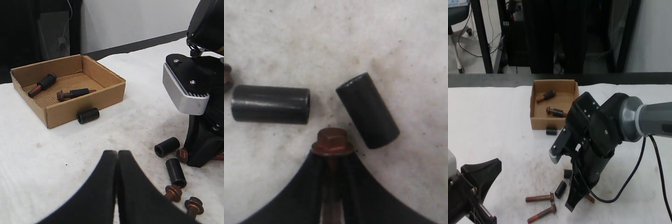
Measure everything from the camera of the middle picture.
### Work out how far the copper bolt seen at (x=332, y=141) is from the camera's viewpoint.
4.2 in

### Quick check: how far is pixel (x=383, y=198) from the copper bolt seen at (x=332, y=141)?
1.5 in

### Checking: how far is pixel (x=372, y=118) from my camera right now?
4.2 in

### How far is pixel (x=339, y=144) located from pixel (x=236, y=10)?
3.3 in

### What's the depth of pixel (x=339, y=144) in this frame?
4.3 in

